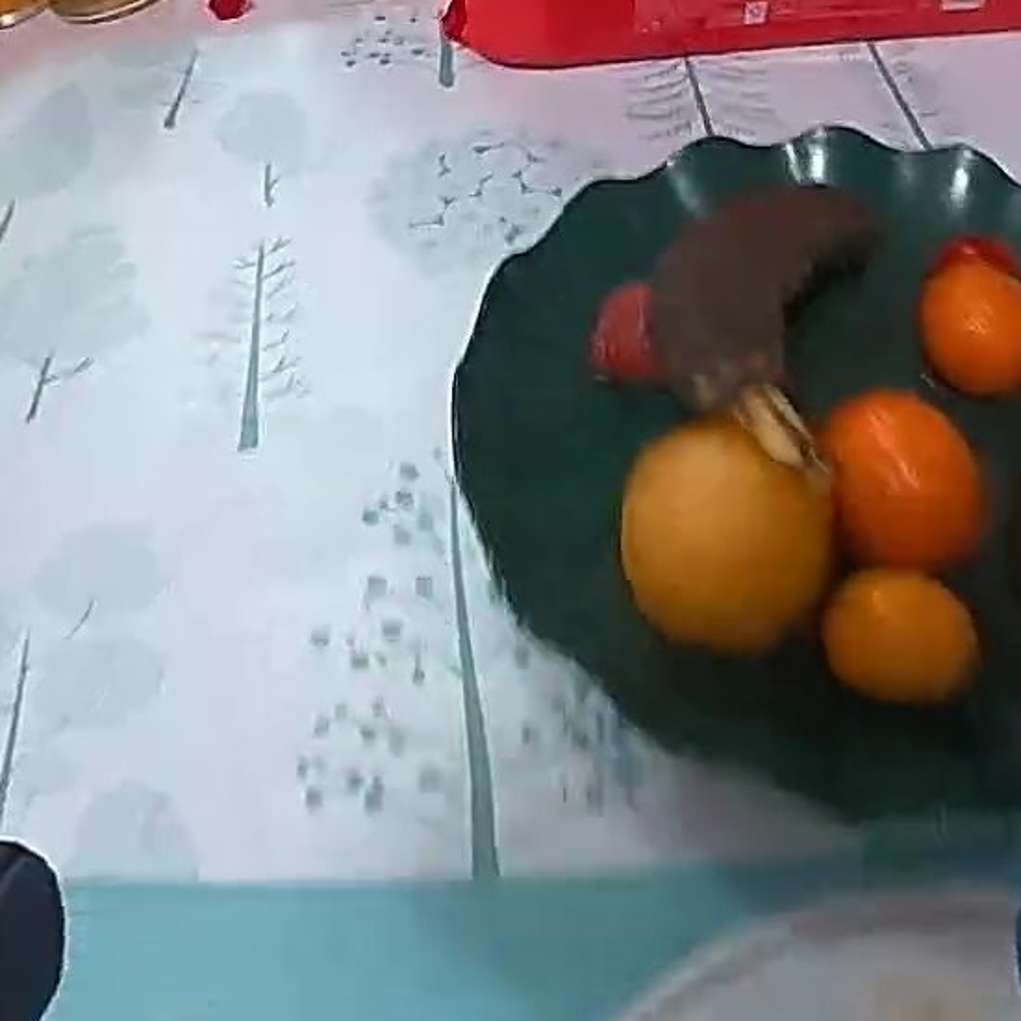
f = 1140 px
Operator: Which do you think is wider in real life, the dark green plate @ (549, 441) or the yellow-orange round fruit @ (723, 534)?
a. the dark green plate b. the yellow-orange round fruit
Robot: a. the dark green plate
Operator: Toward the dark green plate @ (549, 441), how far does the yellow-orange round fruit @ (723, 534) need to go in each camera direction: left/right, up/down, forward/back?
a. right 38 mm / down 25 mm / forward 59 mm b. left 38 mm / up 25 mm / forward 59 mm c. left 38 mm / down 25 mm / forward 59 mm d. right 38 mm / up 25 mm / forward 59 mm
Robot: b. left 38 mm / up 25 mm / forward 59 mm
